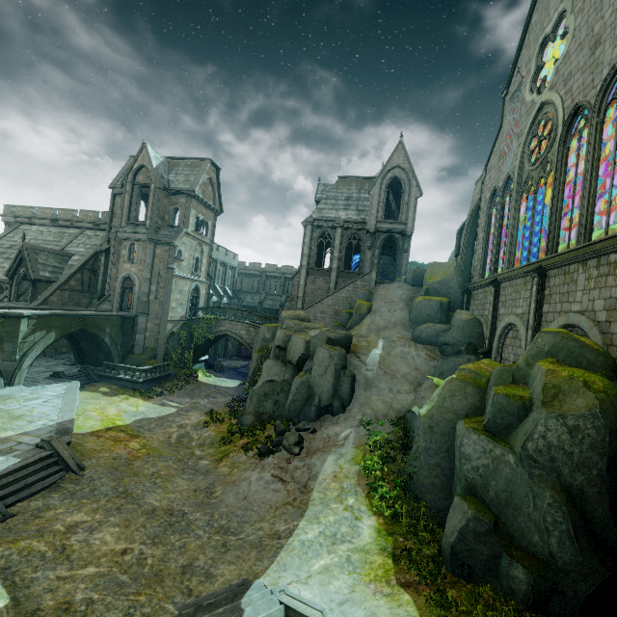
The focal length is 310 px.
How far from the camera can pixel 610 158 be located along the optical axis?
20578mm

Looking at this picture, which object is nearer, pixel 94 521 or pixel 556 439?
pixel 556 439

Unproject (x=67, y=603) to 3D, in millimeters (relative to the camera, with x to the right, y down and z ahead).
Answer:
(-5993, 7309, 7656)

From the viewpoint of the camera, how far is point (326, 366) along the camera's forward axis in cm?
1773

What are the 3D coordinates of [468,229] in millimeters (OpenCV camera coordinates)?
(14295, -7040, 27641)

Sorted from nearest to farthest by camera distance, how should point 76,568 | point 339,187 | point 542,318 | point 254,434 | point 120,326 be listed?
point 76,568 → point 542,318 → point 254,434 → point 120,326 → point 339,187

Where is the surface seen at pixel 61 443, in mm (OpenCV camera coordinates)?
(-10696, 5859, 13344)

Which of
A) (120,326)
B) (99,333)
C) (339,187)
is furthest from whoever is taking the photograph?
(339,187)

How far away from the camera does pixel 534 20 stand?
1934cm

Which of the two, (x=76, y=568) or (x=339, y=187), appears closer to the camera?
(x=76, y=568)

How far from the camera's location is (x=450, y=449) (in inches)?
466

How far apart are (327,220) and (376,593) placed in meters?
30.7

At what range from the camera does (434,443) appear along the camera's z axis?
12.3m

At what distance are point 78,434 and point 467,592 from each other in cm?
1839

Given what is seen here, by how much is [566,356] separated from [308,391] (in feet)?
39.7

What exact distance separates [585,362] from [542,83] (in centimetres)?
1704

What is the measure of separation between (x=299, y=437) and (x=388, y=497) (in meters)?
5.27

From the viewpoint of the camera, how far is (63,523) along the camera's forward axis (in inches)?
402

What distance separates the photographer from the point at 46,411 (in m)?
16.9

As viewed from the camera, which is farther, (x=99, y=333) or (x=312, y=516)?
(x=99, y=333)

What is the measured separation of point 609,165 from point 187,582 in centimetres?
3493

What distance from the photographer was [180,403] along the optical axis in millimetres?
24625

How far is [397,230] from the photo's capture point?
3200 centimetres
